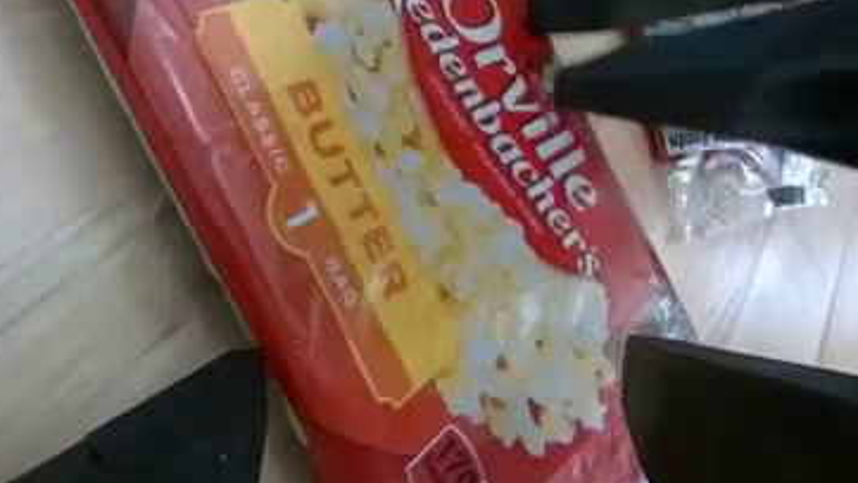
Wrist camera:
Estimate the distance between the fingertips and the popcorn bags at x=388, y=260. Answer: Looks like 0.8 in.
